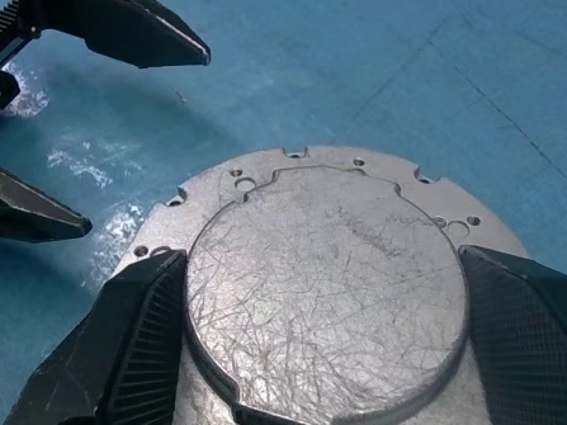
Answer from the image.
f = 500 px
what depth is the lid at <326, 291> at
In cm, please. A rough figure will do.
10 centimetres
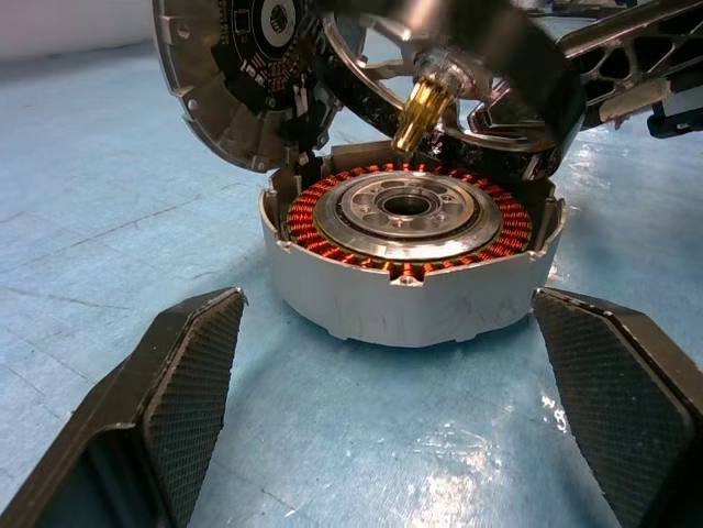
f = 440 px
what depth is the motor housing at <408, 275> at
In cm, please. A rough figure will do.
11 centimetres
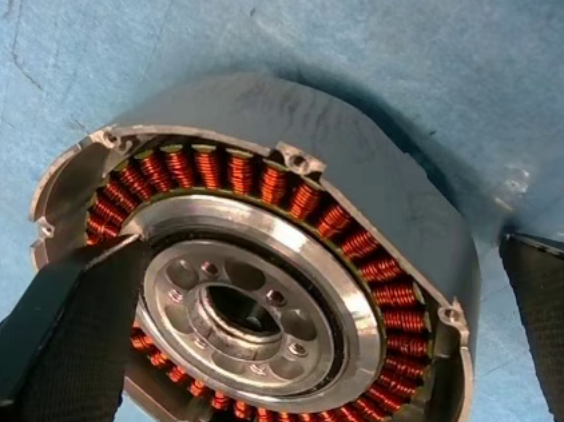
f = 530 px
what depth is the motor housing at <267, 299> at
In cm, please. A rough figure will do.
10 centimetres
